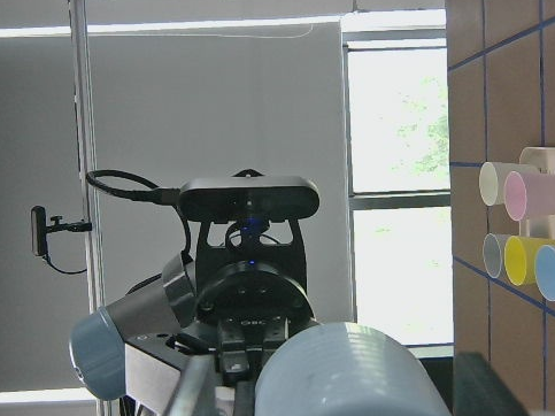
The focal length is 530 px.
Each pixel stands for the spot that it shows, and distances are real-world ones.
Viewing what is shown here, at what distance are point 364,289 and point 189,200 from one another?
7.813ft

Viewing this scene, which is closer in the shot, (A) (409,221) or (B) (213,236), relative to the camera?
(B) (213,236)

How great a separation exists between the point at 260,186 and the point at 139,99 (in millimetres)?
2145

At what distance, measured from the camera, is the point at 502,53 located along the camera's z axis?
99.4 cm

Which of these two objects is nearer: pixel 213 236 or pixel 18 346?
pixel 213 236

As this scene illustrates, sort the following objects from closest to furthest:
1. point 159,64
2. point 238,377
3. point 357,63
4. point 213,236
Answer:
point 238,377, point 213,236, point 159,64, point 357,63

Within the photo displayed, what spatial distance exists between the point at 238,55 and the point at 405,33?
2.614 ft

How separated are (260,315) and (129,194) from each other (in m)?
0.164

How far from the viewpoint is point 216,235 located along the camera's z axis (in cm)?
35.6

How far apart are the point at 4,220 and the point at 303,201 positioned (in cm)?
247.9

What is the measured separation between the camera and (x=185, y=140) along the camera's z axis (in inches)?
92.52

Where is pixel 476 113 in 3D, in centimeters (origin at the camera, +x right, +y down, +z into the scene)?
(43.6, -20.8, 114.3)

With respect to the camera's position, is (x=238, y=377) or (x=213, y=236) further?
(x=213, y=236)

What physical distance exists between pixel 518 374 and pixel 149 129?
1801 mm

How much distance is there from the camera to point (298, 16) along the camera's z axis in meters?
2.263

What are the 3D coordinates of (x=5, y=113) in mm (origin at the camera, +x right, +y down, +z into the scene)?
(-1213, -424, 2394)

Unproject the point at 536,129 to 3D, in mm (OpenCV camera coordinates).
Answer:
(442, -134, 886)

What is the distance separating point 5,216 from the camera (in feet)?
8.063

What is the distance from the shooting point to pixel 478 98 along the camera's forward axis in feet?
3.704

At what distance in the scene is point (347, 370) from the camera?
143 mm

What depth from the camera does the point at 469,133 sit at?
120.0 cm

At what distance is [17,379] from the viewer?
256.7 cm

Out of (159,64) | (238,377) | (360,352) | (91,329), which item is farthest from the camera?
(159,64)
